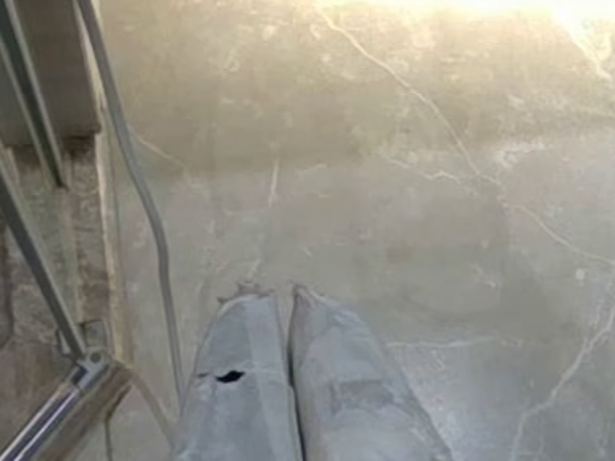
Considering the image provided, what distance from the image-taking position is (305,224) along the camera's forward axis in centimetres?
78.5

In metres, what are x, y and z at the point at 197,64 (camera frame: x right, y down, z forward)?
(-0.091, -0.128, 0.828)

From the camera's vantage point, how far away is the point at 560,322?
0.775 m

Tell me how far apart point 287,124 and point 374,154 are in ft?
0.234

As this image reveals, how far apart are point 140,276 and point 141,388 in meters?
0.086

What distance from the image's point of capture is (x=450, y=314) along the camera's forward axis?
0.769m

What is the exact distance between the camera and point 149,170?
78.9cm

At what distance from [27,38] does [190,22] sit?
244 millimetres

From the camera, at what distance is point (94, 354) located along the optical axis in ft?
2.262

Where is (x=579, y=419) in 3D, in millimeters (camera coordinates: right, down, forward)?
(193, 139, 748)

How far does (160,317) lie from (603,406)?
12.87 inches

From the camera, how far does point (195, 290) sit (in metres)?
0.757

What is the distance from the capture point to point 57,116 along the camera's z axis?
708 mm

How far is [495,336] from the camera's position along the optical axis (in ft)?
2.512

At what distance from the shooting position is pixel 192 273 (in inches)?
29.93

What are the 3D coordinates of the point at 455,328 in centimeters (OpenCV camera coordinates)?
(10.6, 7.5, 76.5)

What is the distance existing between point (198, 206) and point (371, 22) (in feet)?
0.690
